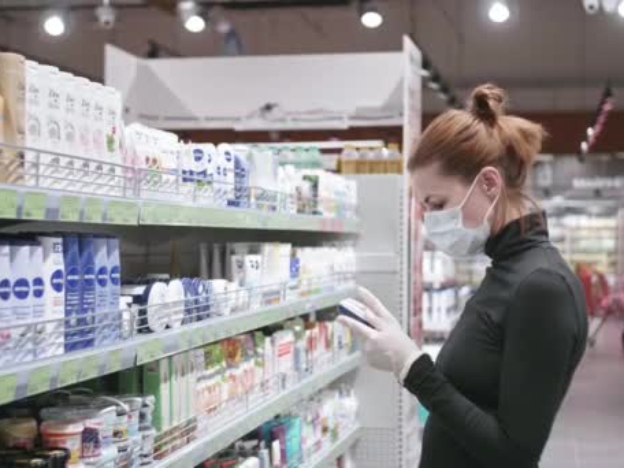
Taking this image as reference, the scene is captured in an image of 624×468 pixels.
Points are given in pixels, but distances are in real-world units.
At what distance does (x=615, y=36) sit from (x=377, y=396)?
12997mm

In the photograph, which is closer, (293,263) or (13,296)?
(13,296)

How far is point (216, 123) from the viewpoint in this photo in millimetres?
9355

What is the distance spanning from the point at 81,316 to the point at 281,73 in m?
7.33

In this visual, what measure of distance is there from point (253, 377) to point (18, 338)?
5.77 feet

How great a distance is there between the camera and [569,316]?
79.2 inches

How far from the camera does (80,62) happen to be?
17.8m

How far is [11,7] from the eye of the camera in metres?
16.1

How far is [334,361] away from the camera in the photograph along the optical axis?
506 centimetres

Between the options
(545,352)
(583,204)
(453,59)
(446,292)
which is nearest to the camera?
(545,352)

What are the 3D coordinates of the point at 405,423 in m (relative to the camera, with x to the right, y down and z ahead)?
(0.56, 1.12, 5.84)

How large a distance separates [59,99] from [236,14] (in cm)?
1498

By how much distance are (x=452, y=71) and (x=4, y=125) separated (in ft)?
54.6

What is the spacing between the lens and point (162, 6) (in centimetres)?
1249

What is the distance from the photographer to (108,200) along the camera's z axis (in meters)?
2.36

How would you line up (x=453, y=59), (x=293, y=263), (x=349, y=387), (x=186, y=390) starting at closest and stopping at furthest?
1. (x=186, y=390)
2. (x=293, y=263)
3. (x=349, y=387)
4. (x=453, y=59)

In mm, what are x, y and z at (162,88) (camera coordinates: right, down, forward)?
(-1427, -1389, 9475)

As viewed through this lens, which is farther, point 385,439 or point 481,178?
point 385,439

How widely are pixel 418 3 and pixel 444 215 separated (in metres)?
14.7

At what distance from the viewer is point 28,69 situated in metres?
2.23

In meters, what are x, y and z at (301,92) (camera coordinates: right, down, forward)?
(-0.10, -1.32, 9.25)

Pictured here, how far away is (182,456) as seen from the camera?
290cm

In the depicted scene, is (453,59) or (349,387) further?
(453,59)
